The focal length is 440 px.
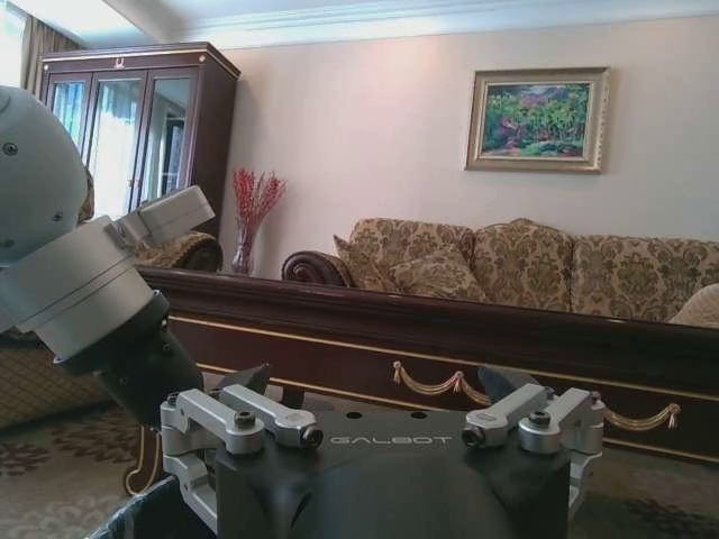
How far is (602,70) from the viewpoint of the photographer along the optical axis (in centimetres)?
260.5

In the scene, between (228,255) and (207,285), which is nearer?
(207,285)

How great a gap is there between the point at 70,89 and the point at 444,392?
380.9 centimetres

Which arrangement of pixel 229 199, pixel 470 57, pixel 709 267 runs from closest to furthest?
pixel 709 267, pixel 470 57, pixel 229 199

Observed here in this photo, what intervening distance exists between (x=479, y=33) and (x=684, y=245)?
1.794 metres

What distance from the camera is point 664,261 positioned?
219.1 cm

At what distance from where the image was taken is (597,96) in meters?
2.615

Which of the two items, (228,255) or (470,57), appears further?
(228,255)

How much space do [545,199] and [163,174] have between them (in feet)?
8.508

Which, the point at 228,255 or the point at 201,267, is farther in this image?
the point at 228,255

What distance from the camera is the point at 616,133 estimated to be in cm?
258.7

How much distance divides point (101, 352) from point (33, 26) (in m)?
4.320

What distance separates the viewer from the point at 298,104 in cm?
322.3

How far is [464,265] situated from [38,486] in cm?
202.8

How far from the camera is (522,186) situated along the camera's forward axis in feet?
8.959

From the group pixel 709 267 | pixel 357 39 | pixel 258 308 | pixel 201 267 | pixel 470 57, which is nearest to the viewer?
pixel 258 308

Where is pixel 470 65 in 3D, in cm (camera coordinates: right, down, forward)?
(76.2, -135.9, 286.4)

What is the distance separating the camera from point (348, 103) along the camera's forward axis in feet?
10.184

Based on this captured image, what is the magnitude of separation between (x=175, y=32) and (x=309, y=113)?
148.6 cm

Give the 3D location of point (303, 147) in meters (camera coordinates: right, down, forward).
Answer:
(-0.362, -0.909, 3.191)

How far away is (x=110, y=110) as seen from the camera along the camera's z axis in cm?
327.6

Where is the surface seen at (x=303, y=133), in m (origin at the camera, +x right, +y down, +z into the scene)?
(-0.363, -1.018, 3.196)

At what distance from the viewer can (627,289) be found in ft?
7.236
